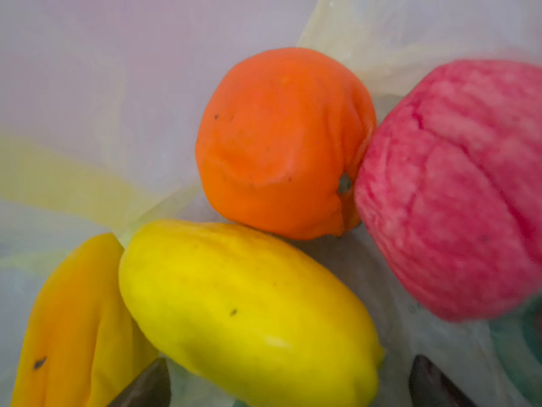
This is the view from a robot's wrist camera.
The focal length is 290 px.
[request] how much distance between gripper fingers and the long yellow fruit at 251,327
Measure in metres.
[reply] About 0.024 m.
